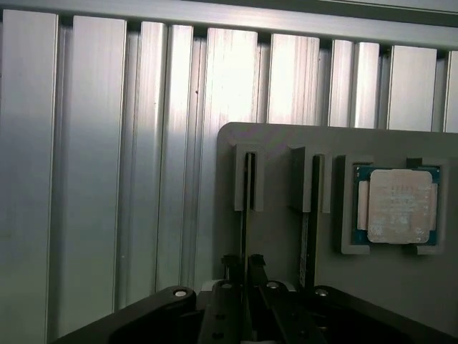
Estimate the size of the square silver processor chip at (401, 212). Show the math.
Physical size ~ 4.3 cm
Endpoints: (400, 244), (404, 170)
Apparent size = sqrt((404 - 400)**2 + (244 - 170)**2) = 74 px
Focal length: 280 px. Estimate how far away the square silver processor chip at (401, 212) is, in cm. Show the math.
Depth = focal length * physical size / apparent size = 280 * 4.3 / 74 = 16.3 cm
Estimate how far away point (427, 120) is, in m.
0.182
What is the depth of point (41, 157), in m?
0.167
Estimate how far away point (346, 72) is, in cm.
17.9
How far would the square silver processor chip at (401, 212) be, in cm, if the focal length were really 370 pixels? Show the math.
Depth = focal length * physical size / apparent size = 370 * 4.3 / 74 = 21.5 cm
